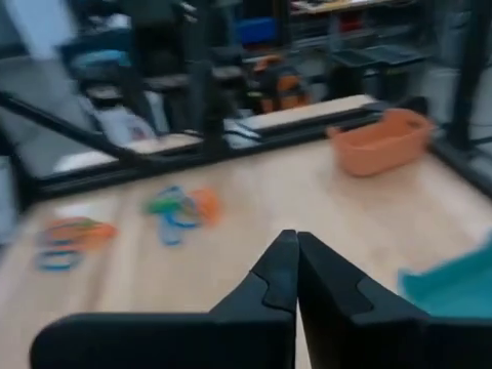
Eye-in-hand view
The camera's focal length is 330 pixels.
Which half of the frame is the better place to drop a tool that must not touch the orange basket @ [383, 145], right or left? left
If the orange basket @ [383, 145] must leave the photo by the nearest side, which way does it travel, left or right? right
